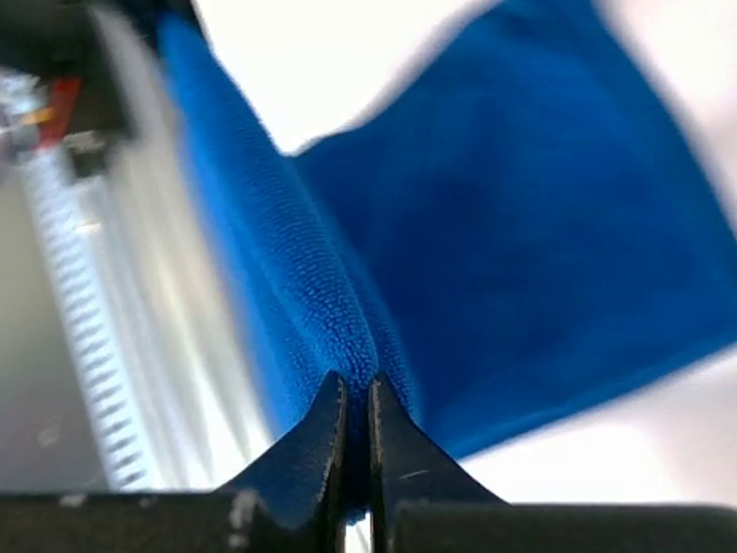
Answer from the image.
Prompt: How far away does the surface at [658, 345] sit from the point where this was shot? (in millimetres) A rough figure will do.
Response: 203mm.

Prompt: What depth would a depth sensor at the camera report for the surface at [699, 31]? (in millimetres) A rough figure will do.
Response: 205mm.

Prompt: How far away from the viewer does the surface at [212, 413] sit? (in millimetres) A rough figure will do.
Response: 330mm.

